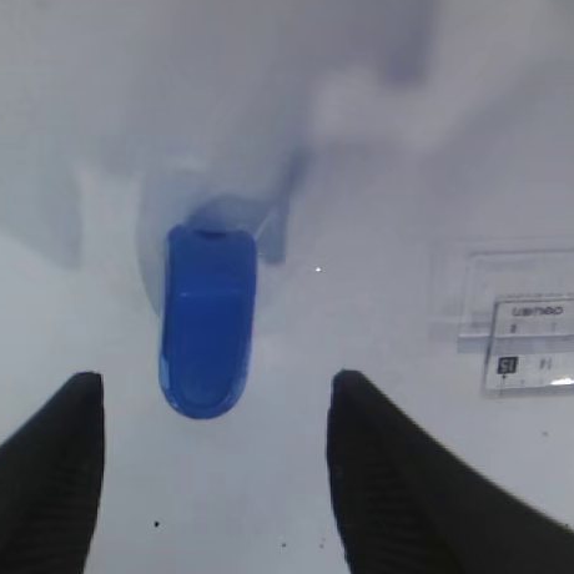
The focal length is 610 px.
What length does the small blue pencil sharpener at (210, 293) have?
Roughly 40 mm.
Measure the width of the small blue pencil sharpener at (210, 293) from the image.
Close to 18 mm.
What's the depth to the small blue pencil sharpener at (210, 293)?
About 125 mm.
